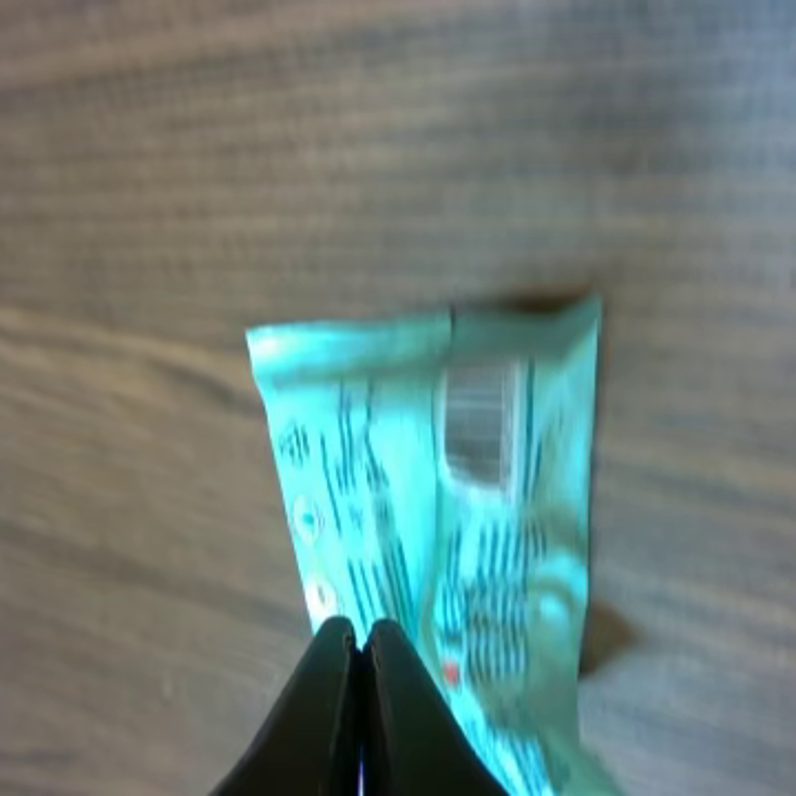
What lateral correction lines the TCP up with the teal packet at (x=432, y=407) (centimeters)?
Right by 1.7 cm.
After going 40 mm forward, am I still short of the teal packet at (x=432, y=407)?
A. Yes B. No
A
